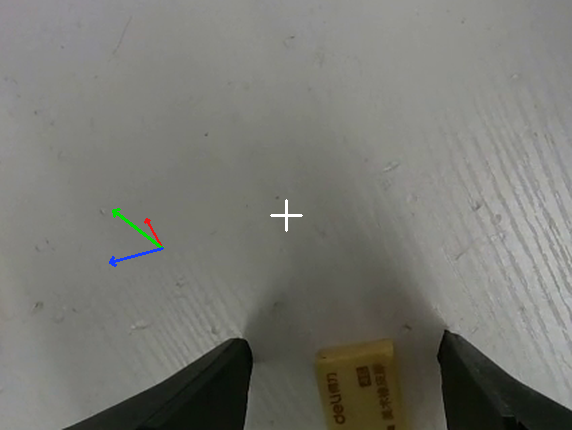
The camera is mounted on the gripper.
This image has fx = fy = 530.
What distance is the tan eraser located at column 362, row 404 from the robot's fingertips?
1.6 cm
